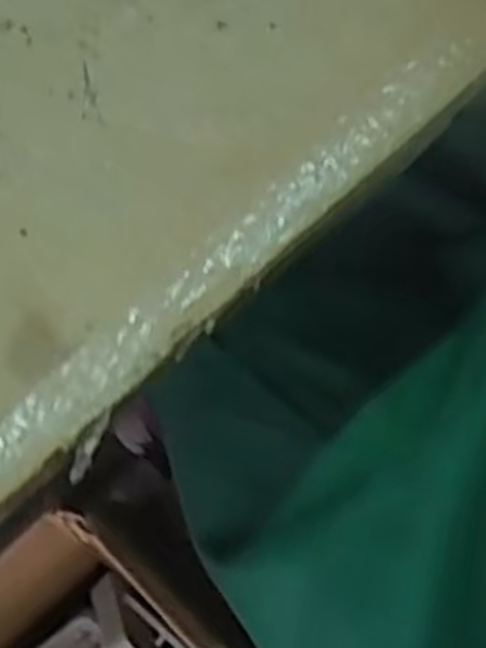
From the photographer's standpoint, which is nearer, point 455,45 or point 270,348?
point 455,45

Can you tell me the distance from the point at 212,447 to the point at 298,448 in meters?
0.040

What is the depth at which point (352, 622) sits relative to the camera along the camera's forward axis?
39.4 cm

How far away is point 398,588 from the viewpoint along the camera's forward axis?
0.384 meters

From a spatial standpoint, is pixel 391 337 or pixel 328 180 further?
pixel 391 337

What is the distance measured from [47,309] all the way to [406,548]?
0.193 m

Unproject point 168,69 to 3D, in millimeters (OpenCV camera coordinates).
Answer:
(-24, -82, 296)

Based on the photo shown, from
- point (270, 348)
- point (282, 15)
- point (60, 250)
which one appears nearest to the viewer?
point (60, 250)

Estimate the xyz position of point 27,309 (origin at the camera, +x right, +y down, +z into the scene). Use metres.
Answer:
(-0.062, -0.004, 0.267)

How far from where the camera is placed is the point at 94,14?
0.302m

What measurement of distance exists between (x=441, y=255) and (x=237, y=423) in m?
0.128

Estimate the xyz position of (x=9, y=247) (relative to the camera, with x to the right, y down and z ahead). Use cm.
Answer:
(-6.9, -2.3, 27.3)

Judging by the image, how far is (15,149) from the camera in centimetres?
28.3

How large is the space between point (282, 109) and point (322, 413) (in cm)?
18.0

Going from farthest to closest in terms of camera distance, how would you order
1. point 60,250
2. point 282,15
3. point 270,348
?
point 270,348, point 282,15, point 60,250

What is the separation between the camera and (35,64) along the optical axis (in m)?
0.293

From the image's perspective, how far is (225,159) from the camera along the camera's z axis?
0.286m

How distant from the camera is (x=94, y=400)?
10.23 inches

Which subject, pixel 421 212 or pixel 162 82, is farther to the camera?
pixel 421 212

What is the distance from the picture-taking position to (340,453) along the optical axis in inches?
16.62

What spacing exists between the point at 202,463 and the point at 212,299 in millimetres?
190

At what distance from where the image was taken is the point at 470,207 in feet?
1.538

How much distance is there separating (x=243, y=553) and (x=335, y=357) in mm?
98
